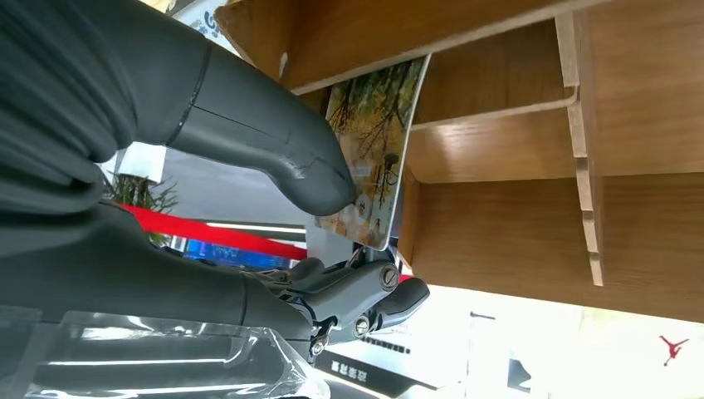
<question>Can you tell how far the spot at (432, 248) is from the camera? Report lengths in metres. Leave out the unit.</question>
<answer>0.222</answer>
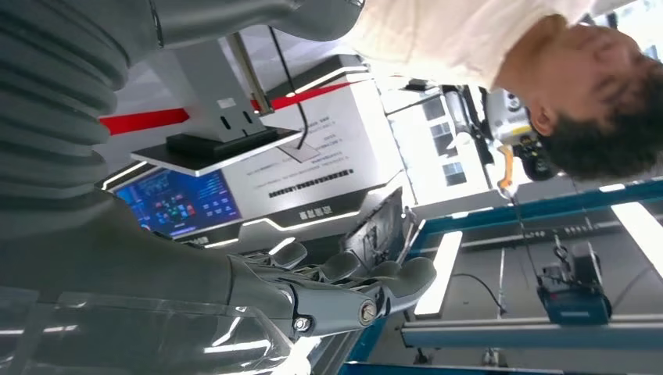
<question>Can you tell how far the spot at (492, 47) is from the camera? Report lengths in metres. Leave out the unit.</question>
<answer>0.617</answer>
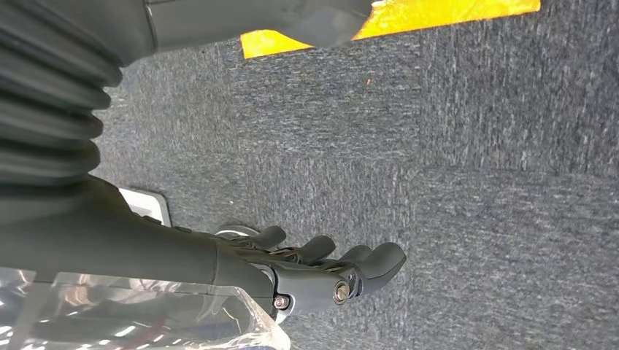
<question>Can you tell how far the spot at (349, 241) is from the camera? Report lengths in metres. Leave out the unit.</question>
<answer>0.931</answer>
